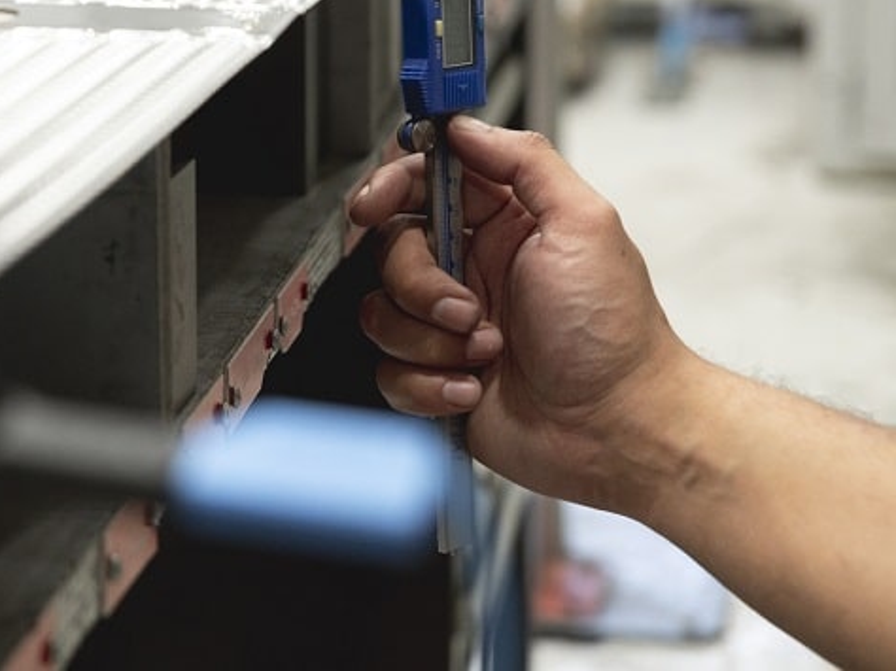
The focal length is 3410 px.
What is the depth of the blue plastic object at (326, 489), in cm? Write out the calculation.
Endpoints: (174, 460), (445, 500)
True size: about 5.9 cm
Size in the image = sqrt((445 - 174)^2 + (500 - 460)^2) = 274 px
Distance = focal length * true size / size in the image = 3410 * 5.9 / 274 = 73.4 cm
